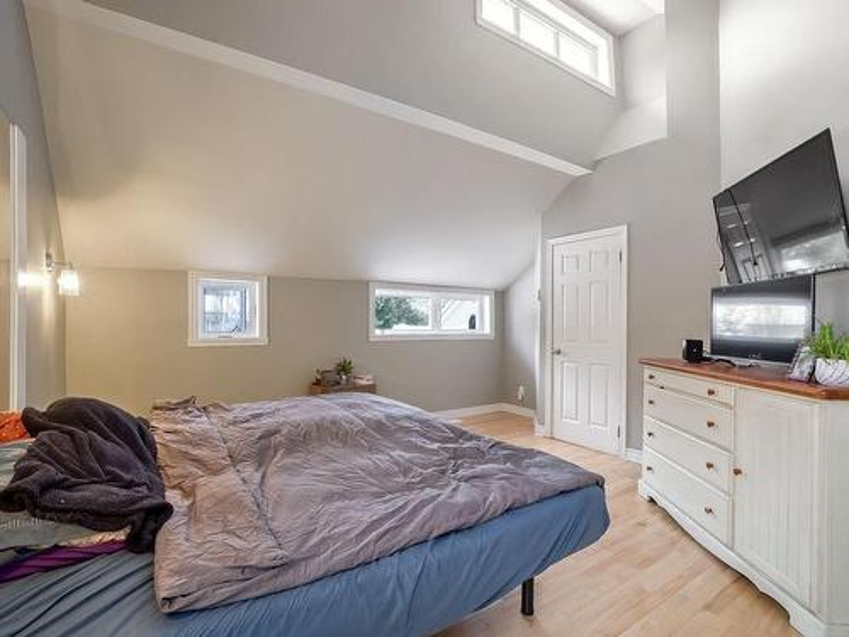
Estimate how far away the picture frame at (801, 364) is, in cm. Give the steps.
Endpoints: (807, 342), (797, 381)
Real size ≈ 16.8 cm
Size in pixels = √((807 − 797)² + (381 − 342)²) = 40 px
Focal length ≈ 430 px
Depth = focal length × real size ÷ size in pixels = 430 × 16.8 ÷ 40 = 180.6 cm
